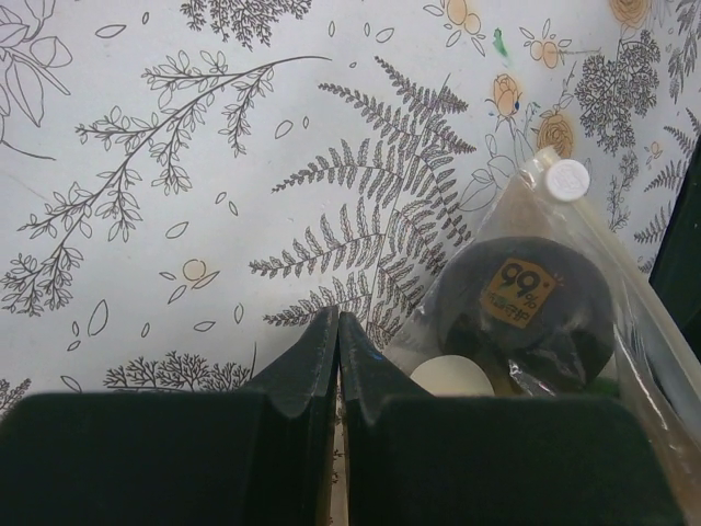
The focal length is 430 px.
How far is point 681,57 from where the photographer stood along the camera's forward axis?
264 millimetres

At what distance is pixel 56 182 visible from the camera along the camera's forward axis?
0.408 ft

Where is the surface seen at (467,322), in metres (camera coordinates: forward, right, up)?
(0.178, 0.052, -0.023)

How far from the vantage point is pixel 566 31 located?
8.53 inches

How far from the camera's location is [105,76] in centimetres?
12.8

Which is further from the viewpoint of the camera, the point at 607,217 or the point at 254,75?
the point at 607,217

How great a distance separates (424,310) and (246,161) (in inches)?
3.58

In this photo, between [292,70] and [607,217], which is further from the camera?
[607,217]

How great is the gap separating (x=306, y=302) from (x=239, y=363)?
32mm

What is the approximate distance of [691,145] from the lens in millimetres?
275

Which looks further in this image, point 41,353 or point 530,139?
point 530,139

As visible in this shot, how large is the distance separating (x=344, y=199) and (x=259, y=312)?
0.054 m

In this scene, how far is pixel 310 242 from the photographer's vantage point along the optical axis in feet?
0.528

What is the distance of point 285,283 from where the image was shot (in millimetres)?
157

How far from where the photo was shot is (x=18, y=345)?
0.122 m

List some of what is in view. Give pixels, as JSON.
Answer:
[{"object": "bag", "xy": [548, 252]}]

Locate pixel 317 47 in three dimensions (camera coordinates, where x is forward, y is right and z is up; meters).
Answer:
(0.158, -0.009, 0.081)

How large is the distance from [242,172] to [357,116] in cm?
5.1
